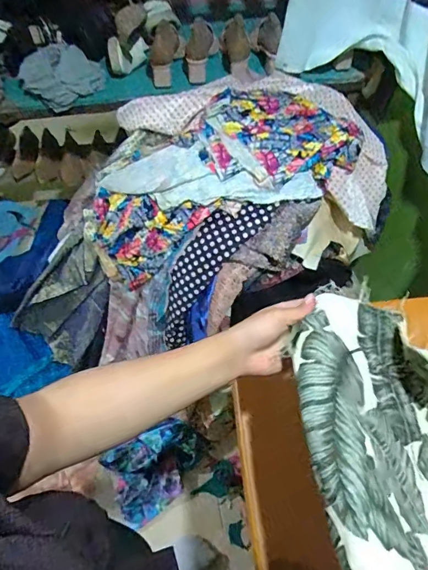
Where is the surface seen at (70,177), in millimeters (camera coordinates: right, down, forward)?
(-518, -387, 1510)

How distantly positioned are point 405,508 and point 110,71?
115.7 cm

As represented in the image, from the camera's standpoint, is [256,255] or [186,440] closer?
[256,255]

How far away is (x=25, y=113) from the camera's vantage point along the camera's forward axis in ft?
3.586

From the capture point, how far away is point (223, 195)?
2.803ft

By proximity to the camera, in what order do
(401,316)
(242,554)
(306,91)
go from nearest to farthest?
1. (401,316)
2. (306,91)
3. (242,554)

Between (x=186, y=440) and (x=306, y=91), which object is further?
(x=186, y=440)

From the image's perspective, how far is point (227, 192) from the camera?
0.852m

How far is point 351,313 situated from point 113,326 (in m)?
0.790

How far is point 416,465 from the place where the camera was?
1.527 ft

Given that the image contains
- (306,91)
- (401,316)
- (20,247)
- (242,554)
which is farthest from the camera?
(20,247)

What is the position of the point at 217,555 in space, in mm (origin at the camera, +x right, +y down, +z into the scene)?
(8, 720, 1113)

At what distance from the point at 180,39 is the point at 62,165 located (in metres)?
0.581

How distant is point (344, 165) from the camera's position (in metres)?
0.891

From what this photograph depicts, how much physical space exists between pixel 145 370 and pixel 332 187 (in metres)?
0.635

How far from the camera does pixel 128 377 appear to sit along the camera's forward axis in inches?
16.07

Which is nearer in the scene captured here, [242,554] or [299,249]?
[299,249]

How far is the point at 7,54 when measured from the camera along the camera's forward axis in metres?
1.064

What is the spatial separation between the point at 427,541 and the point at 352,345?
0.212 m

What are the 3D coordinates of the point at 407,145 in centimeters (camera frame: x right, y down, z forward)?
(52.4, -37.9, 113.7)

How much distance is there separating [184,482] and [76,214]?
0.815 metres

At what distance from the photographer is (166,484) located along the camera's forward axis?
47.14 inches

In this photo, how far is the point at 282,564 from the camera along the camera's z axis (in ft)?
2.661
